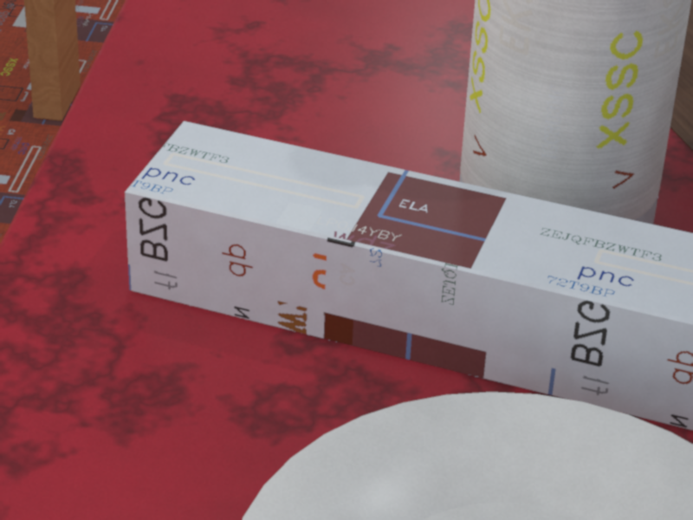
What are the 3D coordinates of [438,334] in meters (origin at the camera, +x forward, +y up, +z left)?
(0.518, -0.022, -0.027)

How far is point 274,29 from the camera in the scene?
0.693 meters

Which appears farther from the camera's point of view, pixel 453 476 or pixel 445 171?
pixel 445 171

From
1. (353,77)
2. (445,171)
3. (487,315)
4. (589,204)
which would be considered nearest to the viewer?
(487,315)

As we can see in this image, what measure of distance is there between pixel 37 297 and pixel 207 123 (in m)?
0.116

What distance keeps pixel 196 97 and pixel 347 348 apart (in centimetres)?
15.6

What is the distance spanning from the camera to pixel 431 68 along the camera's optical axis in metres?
0.673

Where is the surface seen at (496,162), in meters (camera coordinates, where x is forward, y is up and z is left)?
(0.557, 0.031, -0.048)

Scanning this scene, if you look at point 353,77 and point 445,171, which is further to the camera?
point 353,77

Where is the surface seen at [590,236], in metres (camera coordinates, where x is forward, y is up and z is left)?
(0.517, 0.007, -0.072)

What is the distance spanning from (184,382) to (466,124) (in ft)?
0.428

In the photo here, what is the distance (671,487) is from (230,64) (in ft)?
0.901

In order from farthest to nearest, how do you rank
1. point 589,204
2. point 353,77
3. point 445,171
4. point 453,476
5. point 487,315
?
1. point 353,77
2. point 445,171
3. point 589,204
4. point 487,315
5. point 453,476

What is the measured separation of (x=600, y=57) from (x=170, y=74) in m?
0.200

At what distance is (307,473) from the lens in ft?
1.529

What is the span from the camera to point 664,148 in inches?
22.25

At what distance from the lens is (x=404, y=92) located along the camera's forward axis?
0.657m

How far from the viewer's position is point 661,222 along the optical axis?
1.946ft

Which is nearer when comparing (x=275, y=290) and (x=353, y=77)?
(x=275, y=290)

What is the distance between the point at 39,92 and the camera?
7.180ft

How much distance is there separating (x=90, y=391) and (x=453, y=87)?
0.706ft

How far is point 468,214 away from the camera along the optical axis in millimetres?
524

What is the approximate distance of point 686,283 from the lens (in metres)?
0.500
